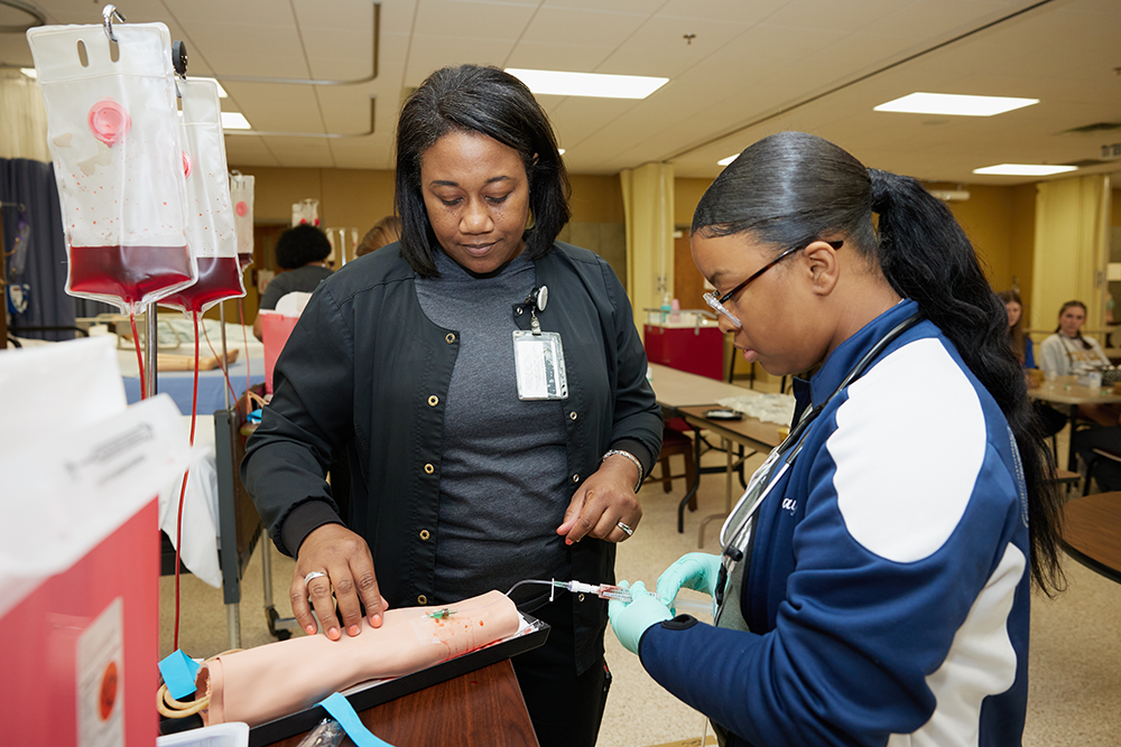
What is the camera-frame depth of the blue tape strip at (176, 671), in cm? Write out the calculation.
Edge pixels: (172, 652), (191, 693)
True size across the line of sight ≈ 5.1 cm
Apparent size = √((191 - 172)² + (693 - 652)²) = 45 px
Focal length ≈ 720 px
Distance = focal length × true size / apparent size = 720 × 5.1 / 45 = 81.6 cm
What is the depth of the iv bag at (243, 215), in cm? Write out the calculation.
Edge pixels: (238, 171), (243, 272)
True size across the line of sight ≈ 30.3 cm
Apparent size = √((243 - 238)² + (272 - 171)²) = 101 px
Distance = focal length × true size / apparent size = 720 × 30.3 / 101 = 216.0 cm
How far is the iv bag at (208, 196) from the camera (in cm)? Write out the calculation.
Edge pixels: (209, 81), (190, 314)
True size across the line of sight ≈ 33.7 cm
Apparent size = √((209 - 190)² + (314 - 81)²) = 234 px
Distance = focal length × true size / apparent size = 720 × 33.7 / 234 = 103.7 cm
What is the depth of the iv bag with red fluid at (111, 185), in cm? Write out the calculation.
Edge pixels: (96, 25), (134, 312)
True size across the line of sight ≈ 32.5 cm
Apparent size = √((134 - 96)² + (312 - 25)²) = 290 px
Distance = focal length × true size / apparent size = 720 × 32.5 / 290 = 80.7 cm
